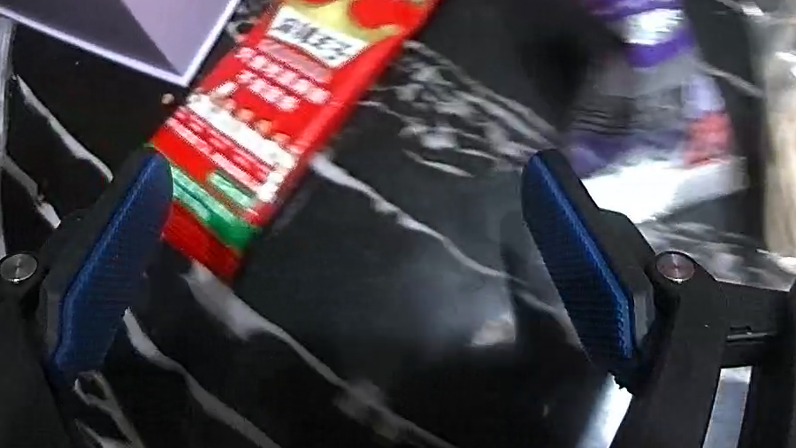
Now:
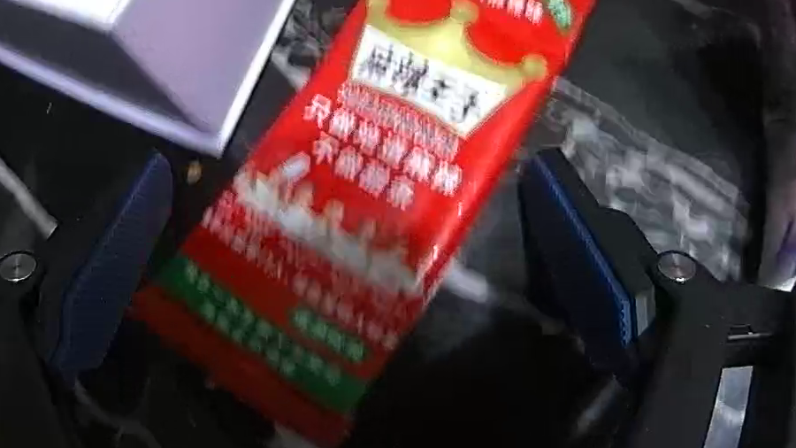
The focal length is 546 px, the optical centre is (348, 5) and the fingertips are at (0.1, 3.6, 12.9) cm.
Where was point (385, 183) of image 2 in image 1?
[278, 98]
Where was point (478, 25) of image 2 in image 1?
[358, 3]
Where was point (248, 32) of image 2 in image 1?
[209, 8]
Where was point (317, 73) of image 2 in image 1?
[249, 33]
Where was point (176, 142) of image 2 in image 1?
[158, 81]
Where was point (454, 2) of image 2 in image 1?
out of view
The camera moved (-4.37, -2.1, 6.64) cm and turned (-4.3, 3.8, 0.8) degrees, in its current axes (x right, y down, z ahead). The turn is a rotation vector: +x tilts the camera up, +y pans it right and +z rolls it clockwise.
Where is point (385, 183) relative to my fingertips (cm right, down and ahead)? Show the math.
Match in image 1: (278, 98)
Lens distortion: small
Without the rotation = (278, 98) rotated by (4.3, -3.8, -0.8) degrees = (243, 58)
Parallax in x = 243 - 385 = -142 px
Pixels from centre = 243 - 348 = -105 px
Depth = (focal length * move right - pixels from centre * move ahead) / parallax = (546 * (-4.37) - (-105) * 6.64) / (-142) = (-2386.02 - (-697.2)) / (-142) = -1688.82 / (-142) = 11.9 cm
Right of the camera ~ 0.8 cm
Down from the camera ~ 4.1 cm
From the fingertips = (right, down, depth) - fingertips = (0.8, 4.1, 11.9) - (0.1, 3.6, 12.9) = (0.7, 0.5, -1.0) cm
Is that point where the fingertips would close? yes
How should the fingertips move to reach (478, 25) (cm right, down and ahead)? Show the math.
Match in image 1: (358, 3)
Lens distortion: small
Without the rotation = (358, 3) rotated by (4.3, -3.8, -0.8) degrees = (321, -38)
Parallax in x = 321 - 478 = -157 px
Pixels from centre = 321 - 348 = -27 px
Depth = (focal length * move right - pixels from centre * move ahead) / parallax = (546 * (-4.37) - (-27) * 6.64) / (-157) = (-2386.02 - (-179.28)) / (-157) = -2206.74 / (-157) = 14.1 cm
Right of the camera = (x - centre x) * depth / focal length = (478 - 348) * 14.1 / 546 = 3.4 cm
Down from the camera = (y - centre y) * depth / focal length = (25 - 5) * 14.1 / 546 = 0.5 cm
From the fingertips = (right, down, depth) - fingertips = (3.4, 0.5, 14.1) - (0.1, 3.6, 12.9) = (3.3, -3.1, 1.2) cm
Is that point where the fingertips would close? no
